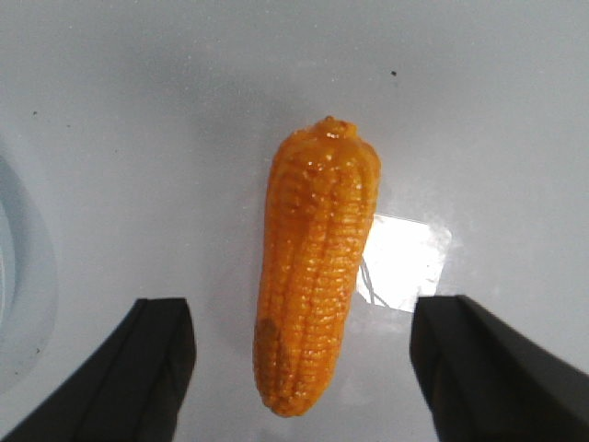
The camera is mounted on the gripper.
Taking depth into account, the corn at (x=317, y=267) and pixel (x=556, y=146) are 115 mm apart.
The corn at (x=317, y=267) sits 170 mm from the camera.
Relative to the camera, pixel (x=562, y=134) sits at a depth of 191 mm.
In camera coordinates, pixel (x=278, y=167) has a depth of 171 mm.
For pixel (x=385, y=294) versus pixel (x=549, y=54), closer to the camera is pixel (x=549, y=54).
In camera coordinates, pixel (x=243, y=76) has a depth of 197 mm.
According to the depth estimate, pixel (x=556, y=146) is 192 mm from the camera.
